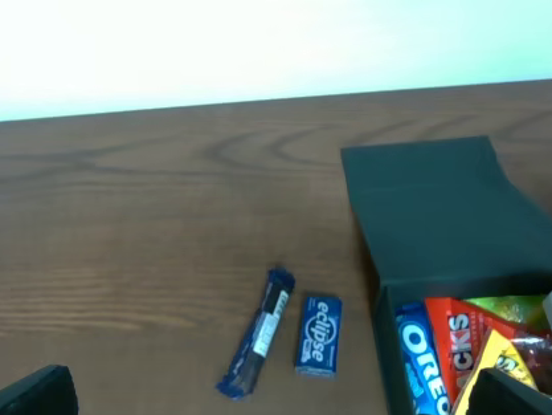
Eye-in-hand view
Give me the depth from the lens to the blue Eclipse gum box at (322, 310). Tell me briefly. 446 mm, roughly.
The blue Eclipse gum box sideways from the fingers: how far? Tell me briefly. 57 mm to the right.
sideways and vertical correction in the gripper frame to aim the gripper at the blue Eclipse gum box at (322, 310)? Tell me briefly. You'd move 57 mm to the right and 191 mm down.
